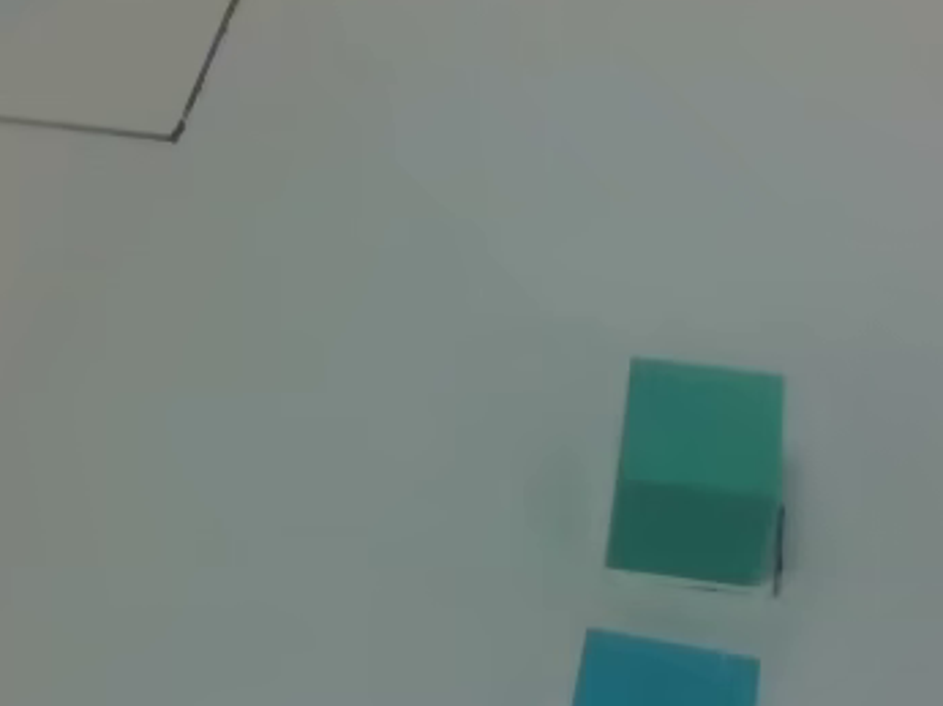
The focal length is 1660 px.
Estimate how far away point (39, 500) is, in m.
0.443
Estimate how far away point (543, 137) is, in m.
0.544
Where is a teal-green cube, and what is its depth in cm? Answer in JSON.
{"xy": [701, 453], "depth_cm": 41.2}
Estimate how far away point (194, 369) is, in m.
0.474
